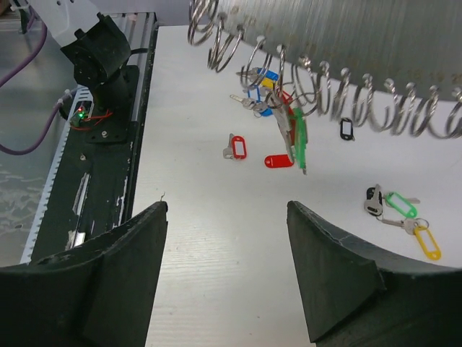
how much do we shift the wrist sideways to center the fingers on the oblong green plastic key tag @ <395, 200>
I need it in inches. Use signs: + is left.
-9.8
How far does the arm still need to advance before the fingertips are even with the red-tagged key @ <279, 160> (inches)?
8.8
For alignment with the red-tagged key @ <279, 160>, would you move the gripper left or right?
right
Let me know the depth of the oblong green plastic key tag @ <395, 200>. I need it in inches.
16.5
